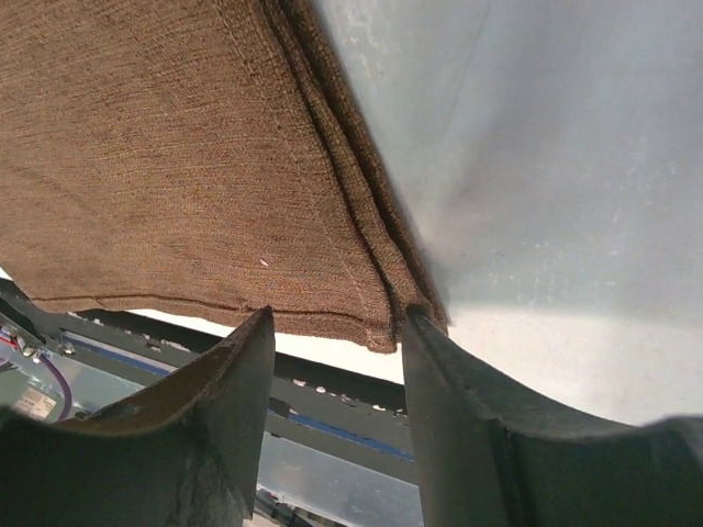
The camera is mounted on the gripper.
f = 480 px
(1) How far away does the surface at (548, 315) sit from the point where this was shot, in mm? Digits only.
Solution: 131
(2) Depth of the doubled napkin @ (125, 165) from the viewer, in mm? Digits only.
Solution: 146
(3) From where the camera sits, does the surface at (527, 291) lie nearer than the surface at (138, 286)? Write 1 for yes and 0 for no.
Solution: 1
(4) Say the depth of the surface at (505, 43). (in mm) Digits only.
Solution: 78
